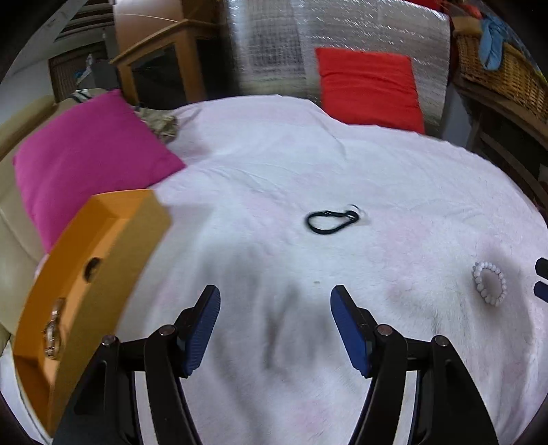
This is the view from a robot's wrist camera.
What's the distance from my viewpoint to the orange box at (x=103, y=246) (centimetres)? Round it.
26 centimetres
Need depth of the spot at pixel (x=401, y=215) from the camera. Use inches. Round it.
9 inches
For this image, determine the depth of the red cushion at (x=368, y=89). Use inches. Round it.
22 inches
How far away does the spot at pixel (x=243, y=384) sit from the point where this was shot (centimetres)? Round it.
13 centimetres
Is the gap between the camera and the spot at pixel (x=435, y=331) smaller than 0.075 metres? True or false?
False
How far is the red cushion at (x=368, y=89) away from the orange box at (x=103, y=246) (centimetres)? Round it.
87 centimetres
